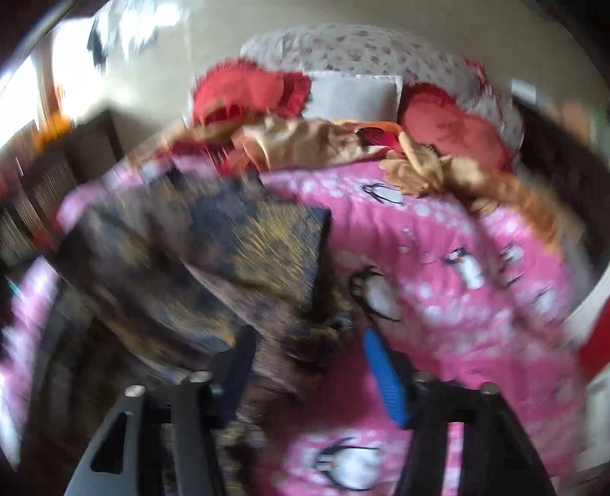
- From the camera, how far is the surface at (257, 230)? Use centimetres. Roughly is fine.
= 18
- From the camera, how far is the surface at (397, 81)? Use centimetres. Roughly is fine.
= 51
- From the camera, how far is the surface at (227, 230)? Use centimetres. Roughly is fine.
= 19
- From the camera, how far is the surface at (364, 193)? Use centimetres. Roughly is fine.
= 25
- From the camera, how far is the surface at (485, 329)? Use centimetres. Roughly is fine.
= 18
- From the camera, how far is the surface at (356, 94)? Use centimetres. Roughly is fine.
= 52
